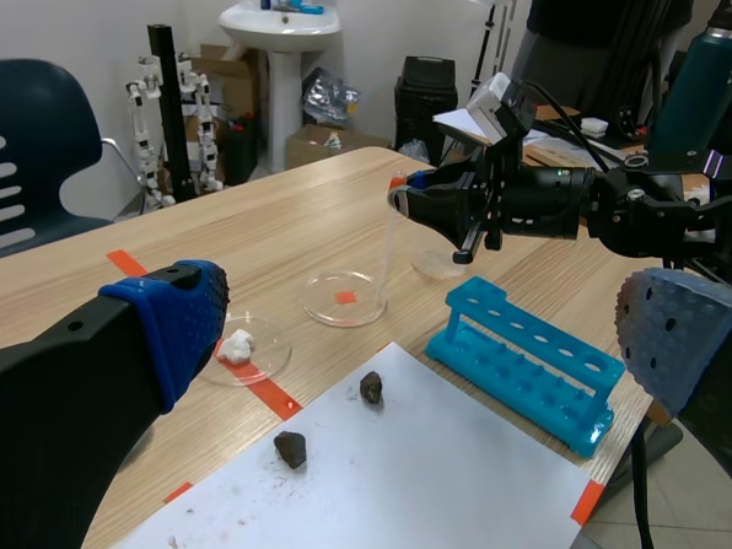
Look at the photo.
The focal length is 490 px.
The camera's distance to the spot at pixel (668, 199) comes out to 31.9cm.
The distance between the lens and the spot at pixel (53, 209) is 108.9cm.
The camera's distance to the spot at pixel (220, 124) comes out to 222.2cm.
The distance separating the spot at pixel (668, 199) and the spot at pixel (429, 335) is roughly 24.5cm.
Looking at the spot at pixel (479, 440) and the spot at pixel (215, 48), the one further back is the spot at pixel (215, 48).
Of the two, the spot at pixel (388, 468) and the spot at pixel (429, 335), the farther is the spot at pixel (429, 335).
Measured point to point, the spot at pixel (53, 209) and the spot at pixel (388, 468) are 107.0cm apart.
